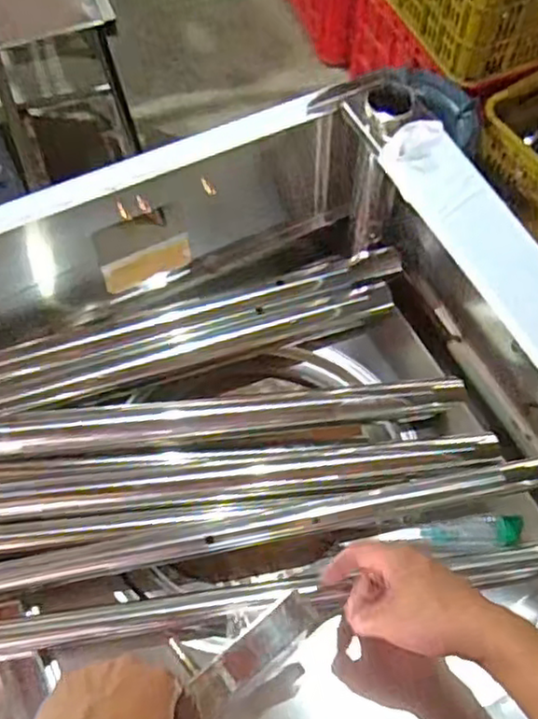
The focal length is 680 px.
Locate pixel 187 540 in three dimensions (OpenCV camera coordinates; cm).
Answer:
(-8.3, 18.7, 67.7)

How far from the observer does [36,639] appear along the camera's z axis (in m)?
0.610

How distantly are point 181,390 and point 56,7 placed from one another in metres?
1.018

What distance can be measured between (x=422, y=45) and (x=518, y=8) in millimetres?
241

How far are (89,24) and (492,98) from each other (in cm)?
91.1

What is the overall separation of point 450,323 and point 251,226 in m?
0.282

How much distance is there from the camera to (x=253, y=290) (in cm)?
79.1

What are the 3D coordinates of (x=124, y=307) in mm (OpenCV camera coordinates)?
(-163, -53, 789)

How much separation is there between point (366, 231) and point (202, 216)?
20.9cm

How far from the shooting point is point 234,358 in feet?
2.567

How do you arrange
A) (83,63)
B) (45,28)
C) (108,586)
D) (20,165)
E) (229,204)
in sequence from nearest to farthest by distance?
(108,586) → (229,204) → (45,28) → (20,165) → (83,63)

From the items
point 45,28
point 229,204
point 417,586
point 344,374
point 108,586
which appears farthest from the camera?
point 45,28

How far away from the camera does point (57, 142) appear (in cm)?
185.1

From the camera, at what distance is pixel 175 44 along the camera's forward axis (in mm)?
2285

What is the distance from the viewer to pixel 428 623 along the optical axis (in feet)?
1.525

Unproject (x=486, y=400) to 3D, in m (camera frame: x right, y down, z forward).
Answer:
(0.254, 0.051, 0.785)

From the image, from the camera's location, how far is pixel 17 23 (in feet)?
4.580

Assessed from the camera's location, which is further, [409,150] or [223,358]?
[223,358]

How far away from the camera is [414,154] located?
652mm

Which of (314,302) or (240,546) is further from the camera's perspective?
(314,302)

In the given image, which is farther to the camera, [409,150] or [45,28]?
[45,28]

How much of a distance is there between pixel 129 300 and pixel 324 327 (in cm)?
22.5

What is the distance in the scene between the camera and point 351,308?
80.2 centimetres
